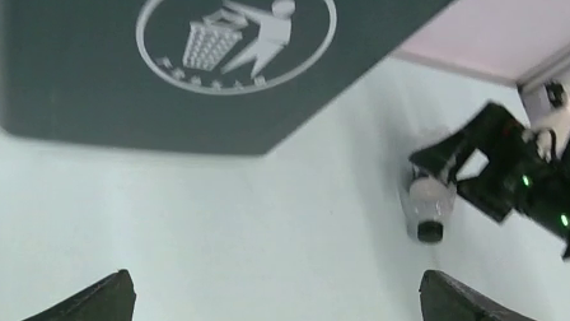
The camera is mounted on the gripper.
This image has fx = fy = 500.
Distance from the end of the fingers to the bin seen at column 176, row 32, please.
The bin is 220 mm away.
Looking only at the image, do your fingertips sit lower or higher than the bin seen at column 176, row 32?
The fingertips are lower in the image.
